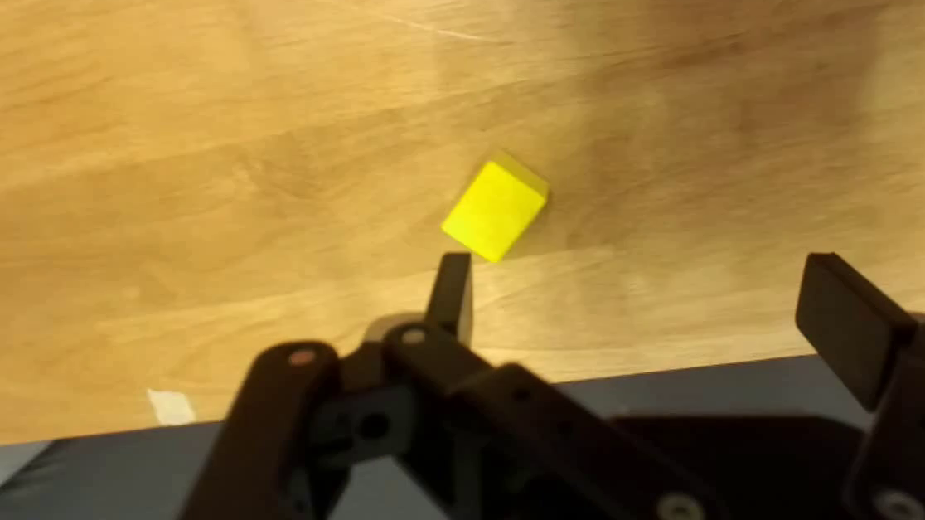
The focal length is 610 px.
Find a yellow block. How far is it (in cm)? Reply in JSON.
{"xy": [495, 211], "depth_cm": 24.1}
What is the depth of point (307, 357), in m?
0.104
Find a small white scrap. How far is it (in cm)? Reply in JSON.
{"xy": [171, 408], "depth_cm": 33.7}
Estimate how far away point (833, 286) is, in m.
0.144
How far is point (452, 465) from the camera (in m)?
0.099
